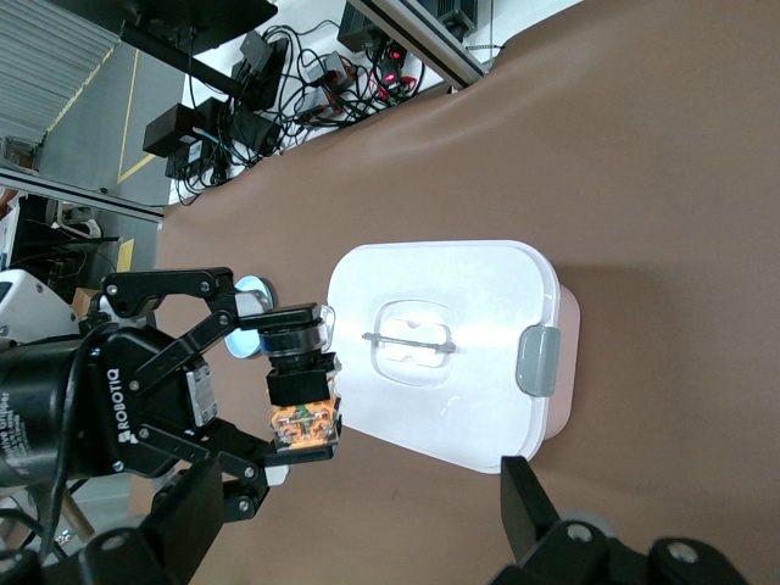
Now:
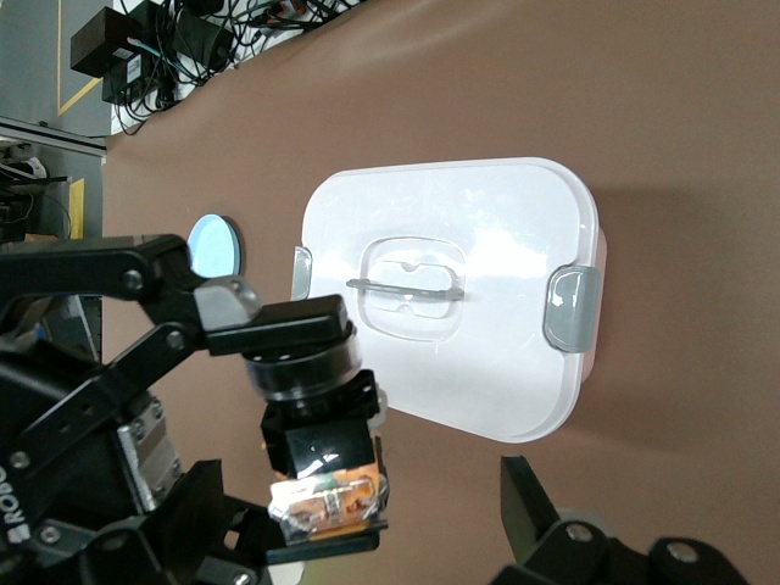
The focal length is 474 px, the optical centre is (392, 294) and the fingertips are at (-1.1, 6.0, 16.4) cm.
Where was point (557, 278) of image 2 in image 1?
[526, 335]
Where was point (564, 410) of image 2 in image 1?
[532, 446]
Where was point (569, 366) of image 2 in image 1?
[536, 408]
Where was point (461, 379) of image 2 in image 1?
[451, 418]
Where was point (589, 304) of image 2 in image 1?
[551, 356]
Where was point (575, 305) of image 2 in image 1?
[540, 357]
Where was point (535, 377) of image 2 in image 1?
[509, 416]
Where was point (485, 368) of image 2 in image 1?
[470, 409]
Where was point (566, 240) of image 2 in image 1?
[533, 306]
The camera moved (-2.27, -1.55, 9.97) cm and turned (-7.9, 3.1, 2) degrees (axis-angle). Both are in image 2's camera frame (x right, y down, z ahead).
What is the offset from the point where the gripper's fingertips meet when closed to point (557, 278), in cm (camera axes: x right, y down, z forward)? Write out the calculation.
Match in image 1: (526, 335)
Lens distortion: small
Corrected for the turn = (526, 335) rotated by (7.9, -3.1, -2) degrees = (499, 265)
Parallax in x = 499 - 557 = -58 px
Pixels from centre = 499 - 392 = 107 px
Depth = (focal length * move right - pixels from centre * move ahead) / parallax = (474 * (-2.27) - 107 * 9.97) / (-58) = (-1075.98 - 1066.79) / (-58) = -2142.77 / (-58) = 36.9 cm
Right of the camera = (x - centre x) * depth / focal length = (557 - 392) * 36.9 / 474 = 12.8 cm
Down from the camera = (y - centre y) * depth / focal length = (278 - 294) * 36.9 / 474 = -1.2 cm
From the fingertips = (right, down, depth) - fingertips = (12.8, -1.2, 36.9) - (-1.1, 6.0, 16.4) = (13.9, -7.2, 20.5) cm
Between the fingers? no
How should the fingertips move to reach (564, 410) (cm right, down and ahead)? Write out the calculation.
Match in image 1: (532, 446)
Lens distortion: small
Corrected for the turn = (532, 446) rotated by (7.9, -3.1, -2) degrees = (504, 371)
Parallax in x = 504 - 564 = -60 px
Pixels from centre = 504 - 392 = 112 px
Depth = (focal length * move right - pixels from centre * move ahead) / parallax = (474 * (-2.27) - 112 * 9.97) / (-60) = (-1075.98 - 1116.64) / (-60) = -2192.62 / (-60) = 36.5 cm
Right of the camera = (x - centre x) * depth / focal length = (564 - 392) * 36.5 / 474 = 13.2 cm
Down from the camera = (y - centre y) * depth / focal length = (410 - 294) * 36.5 / 474 = 8.9 cm
From the fingertips = (right, down, depth) - fingertips = (13.2, 8.9, 36.5) - (-1.1, 6.0, 16.4) = (14.3, 2.9, 20.1) cm
Between the fingers? no
